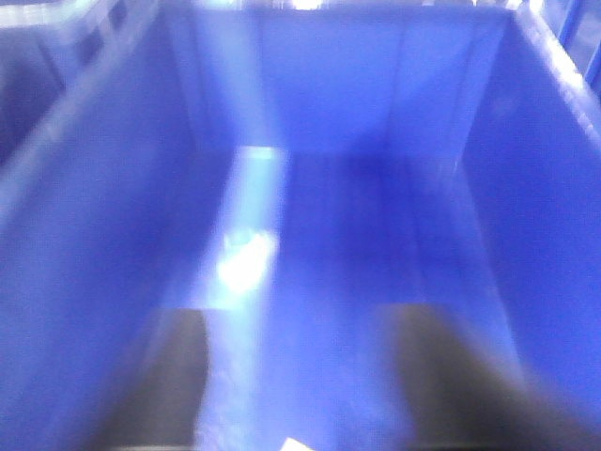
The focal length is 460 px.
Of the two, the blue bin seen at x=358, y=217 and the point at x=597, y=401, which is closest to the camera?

the point at x=597, y=401

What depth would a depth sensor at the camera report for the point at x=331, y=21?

roughly 44.6 cm

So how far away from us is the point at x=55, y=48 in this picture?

roughly 37.1 cm

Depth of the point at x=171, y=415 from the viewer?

roughly 7.9 cm

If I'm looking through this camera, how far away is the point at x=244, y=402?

roughly 33.1 cm

